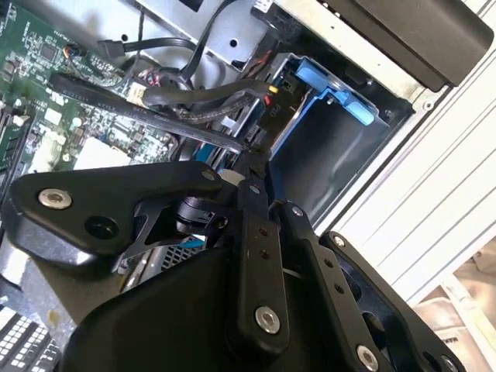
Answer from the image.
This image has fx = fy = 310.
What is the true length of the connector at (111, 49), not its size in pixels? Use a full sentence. Along its longest axis, the connector at (111, 49) measures 1.9 cm.
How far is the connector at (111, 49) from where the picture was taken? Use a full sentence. The distance from the camera to the connector at (111, 49) comes out to 24.4 cm.
